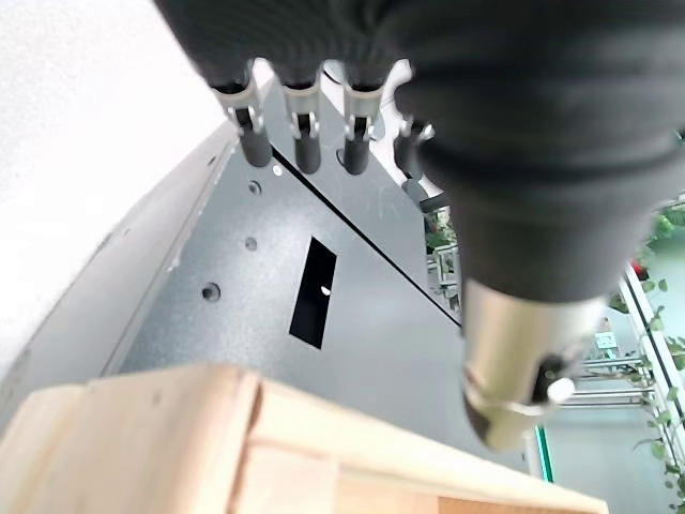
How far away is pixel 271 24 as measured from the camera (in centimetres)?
6.7

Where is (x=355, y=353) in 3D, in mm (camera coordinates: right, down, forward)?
(6, 69, 293)

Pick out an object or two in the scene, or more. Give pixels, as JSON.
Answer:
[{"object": "dark floor plate", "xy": [267, 268]}]

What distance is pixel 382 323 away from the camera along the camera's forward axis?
13.47 inches

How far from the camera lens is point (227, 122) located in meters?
0.348

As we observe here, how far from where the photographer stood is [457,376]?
0.441 metres

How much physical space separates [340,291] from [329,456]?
244 millimetres

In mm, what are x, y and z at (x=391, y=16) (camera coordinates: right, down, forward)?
(7, -43, 55)

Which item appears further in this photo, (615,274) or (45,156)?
(45,156)

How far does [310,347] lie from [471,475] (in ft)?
0.524

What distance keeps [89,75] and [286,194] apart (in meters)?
0.600

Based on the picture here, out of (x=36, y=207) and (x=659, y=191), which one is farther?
(x=36, y=207)

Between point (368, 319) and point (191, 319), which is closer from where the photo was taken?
point (191, 319)

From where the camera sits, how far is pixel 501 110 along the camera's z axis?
50mm

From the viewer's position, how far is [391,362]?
1.095 feet

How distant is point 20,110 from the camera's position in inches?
20.08

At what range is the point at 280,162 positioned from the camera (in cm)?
29.6

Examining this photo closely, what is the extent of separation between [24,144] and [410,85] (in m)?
0.685
